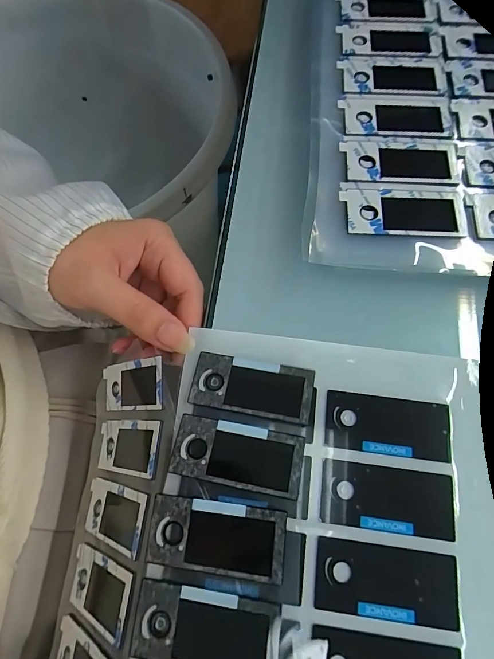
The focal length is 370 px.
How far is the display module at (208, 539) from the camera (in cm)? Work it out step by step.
Edges: (150, 526), (284, 549)
Physical span ~ 5.8 cm
Span in the image = sqrt((284 - 150)**2 + (549 - 526)**2) = 136 px
Depth = focal length * physical span / span in the image = 370 * 5.8 / 136 = 15.8 cm
